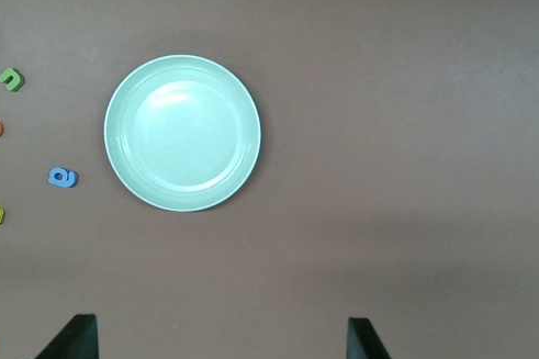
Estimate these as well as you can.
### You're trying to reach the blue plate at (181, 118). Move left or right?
left

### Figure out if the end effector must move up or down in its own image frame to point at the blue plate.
up

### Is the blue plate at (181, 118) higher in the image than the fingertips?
yes

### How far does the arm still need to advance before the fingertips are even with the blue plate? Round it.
roughly 41 cm

